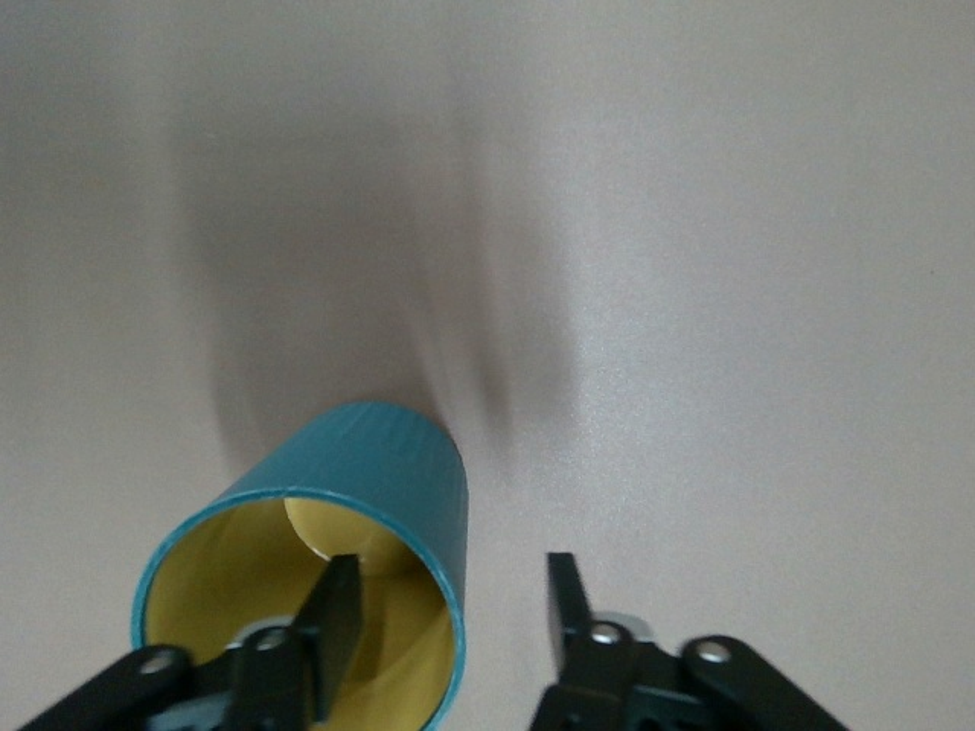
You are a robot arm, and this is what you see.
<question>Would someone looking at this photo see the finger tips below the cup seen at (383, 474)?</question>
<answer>Yes.</answer>
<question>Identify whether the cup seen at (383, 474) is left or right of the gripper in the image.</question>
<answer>Left, that's it.</answer>
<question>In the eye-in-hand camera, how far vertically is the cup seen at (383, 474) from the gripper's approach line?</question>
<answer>I'd say 3.2 centimetres up.</answer>
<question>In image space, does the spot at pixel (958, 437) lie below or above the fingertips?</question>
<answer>In the picture, the spot at pixel (958, 437) is above the fingertips.</answer>
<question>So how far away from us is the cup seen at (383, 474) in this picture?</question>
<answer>It's roughly 15.8 centimetres from the lens.</answer>
